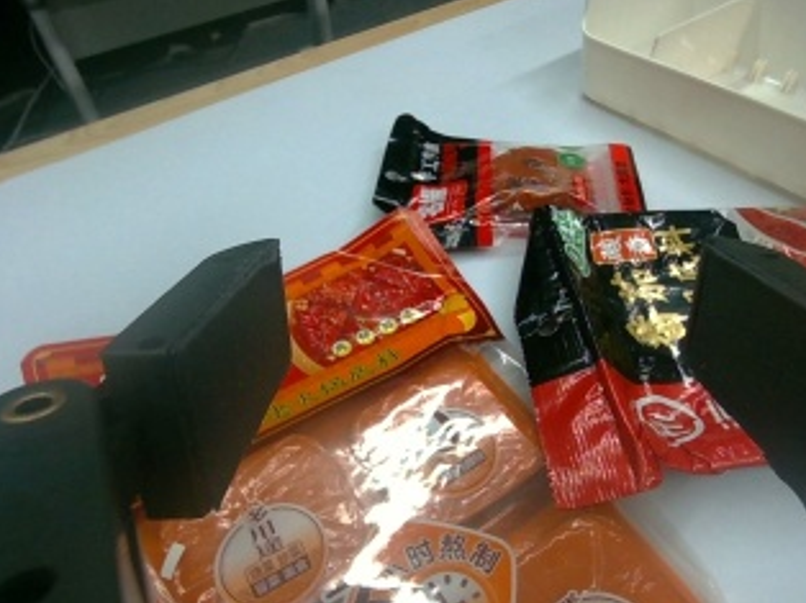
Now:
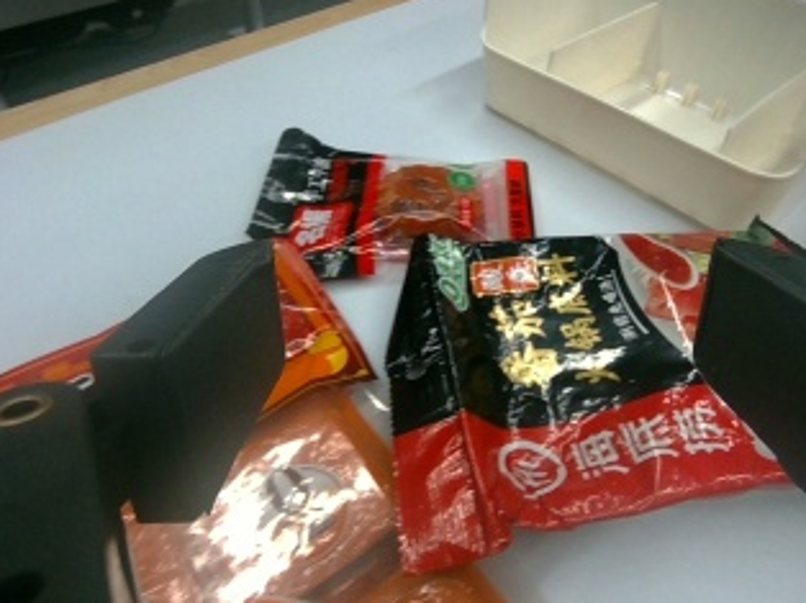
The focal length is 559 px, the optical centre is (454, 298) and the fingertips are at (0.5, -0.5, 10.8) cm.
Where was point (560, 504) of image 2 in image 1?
[705, 450]
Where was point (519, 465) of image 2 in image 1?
[655, 418]
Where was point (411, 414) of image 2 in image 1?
[548, 367]
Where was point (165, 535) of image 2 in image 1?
[326, 464]
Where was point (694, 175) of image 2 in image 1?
out of view
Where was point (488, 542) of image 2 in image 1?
[640, 481]
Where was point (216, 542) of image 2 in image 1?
[376, 472]
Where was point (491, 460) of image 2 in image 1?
[632, 410]
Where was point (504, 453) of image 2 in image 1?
[640, 406]
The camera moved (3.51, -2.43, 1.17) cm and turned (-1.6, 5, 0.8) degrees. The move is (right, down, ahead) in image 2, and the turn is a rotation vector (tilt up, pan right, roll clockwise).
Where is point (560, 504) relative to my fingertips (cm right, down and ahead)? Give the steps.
Match in image 1: (705, 450)
Lens distortion: small
With the camera's turn undone = (705, 450) rotated by (1.6, -5, -0.8) degrees = (649, 425)
Parallax in x = 649 − 560 = 89 px
Pixels from centre = 649 − 454 = 195 px
Depth = (focal length × move right − pixels from centre × move ahead) / parallax = (559 × 3.51 − 195 × 1.17) / 89 = (1962.09 − 228.15) / 89 = 1733.94 / 89 = 19.5 cm
Right of the camera = (x − centre x) × depth / focal length = (560 − 454) × 19.5 / 559 = 3.7 cm
Down from the camera = (y − centre y) × depth / focal length = (504 − 298) × 19.5 / 559 = 7.2 cm
Offset = (right, down, depth) − fingertips = (3.7, 7.2, 19.5) − (0.5, -0.5, 10.8) = (3.2, 7.7, 8.7) cm
Is that point where the fingertips would close? no
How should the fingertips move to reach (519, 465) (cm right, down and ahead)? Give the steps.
Match in image 1: (655, 418)
Lens distortion: small
With the camera's turn undone = (655, 418) rotated by (1.6, -5, -0.8) degrees = (602, 396)
Parallax in x = 602 − 519 = 83 px
Pixels from centre = 602 − 454 = 148 px
Depth = (focal length × move right − pixels from centre × move ahead) / parallax = (559 × 3.51 − 148 × 1.17) / 83 = (1962.09 − 173.16) / 83 = 1788.93 / 83 = 21.6 cm
Right of the camera = (x − centre x) × depth / focal length = (519 − 454) × 21.6 / 559 = 2.5 cm
Down from the camera = (y − centre y) × depth / focal length = (465 − 298) × 21.6 / 559 = 6.5 cm
Offset = (right, down, depth) − fingertips = (2.5, 6.5, 21.6) − (0.5, -0.5, 10.8) = (2.0, 7.0, 10.8) cm
Is that point where the fingertips would close? no
